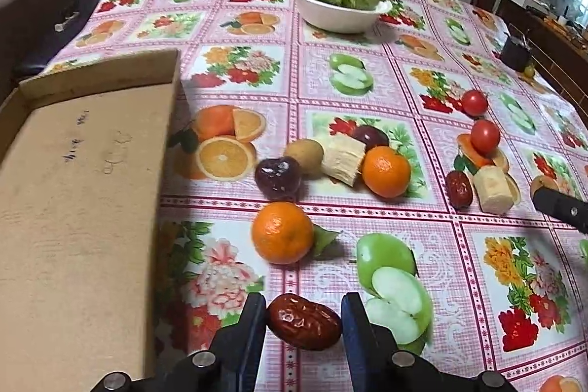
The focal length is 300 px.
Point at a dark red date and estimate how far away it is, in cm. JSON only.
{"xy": [304, 326], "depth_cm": 11.1}
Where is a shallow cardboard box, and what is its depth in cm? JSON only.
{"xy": [61, 215], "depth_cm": 16.6}
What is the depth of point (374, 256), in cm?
18.6
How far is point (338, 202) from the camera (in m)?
0.21
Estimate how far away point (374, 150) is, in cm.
19.6
